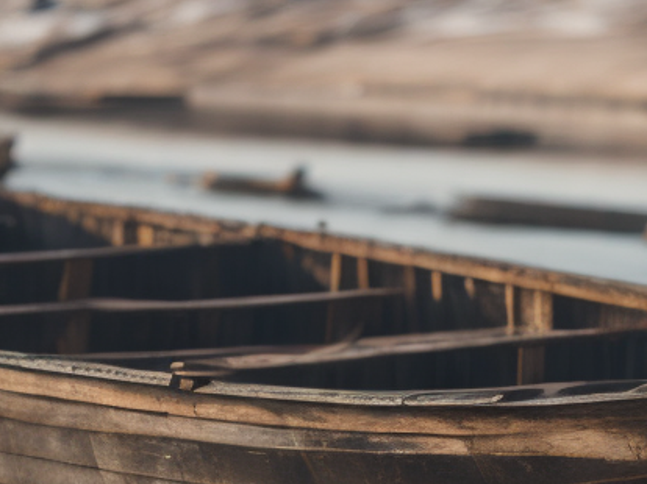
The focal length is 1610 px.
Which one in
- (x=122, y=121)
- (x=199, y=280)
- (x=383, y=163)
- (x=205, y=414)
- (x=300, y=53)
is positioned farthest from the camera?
(x=300, y=53)

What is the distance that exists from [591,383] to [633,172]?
72.0ft

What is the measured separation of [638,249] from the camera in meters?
19.3

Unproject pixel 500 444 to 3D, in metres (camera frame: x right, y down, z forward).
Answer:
(0.61, 0.70, 5.52)

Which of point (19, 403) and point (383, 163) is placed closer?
point (19, 403)

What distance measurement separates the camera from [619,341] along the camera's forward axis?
7674mm

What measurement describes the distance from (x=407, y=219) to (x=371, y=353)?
15.1m

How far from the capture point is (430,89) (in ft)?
148

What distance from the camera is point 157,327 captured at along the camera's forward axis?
904 centimetres

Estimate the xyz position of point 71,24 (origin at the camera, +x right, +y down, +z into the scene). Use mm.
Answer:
(-9591, -8280, 61594)

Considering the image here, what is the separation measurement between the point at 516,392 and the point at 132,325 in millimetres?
3234

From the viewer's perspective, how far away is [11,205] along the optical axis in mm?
12250

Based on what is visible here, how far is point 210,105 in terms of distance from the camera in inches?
1782

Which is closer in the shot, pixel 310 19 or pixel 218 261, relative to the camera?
pixel 218 261

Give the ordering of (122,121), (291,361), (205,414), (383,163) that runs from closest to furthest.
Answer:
(205,414), (291,361), (383,163), (122,121)

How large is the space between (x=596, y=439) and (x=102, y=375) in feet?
6.75

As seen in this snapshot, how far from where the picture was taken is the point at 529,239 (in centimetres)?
2036

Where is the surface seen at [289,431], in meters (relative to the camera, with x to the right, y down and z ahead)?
(-0.12, 0.70, 5.93)

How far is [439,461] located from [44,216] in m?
6.84

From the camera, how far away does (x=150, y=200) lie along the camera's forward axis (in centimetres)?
2444

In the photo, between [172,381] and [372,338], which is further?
[372,338]

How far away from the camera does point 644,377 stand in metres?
7.62

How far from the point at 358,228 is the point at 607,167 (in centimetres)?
859
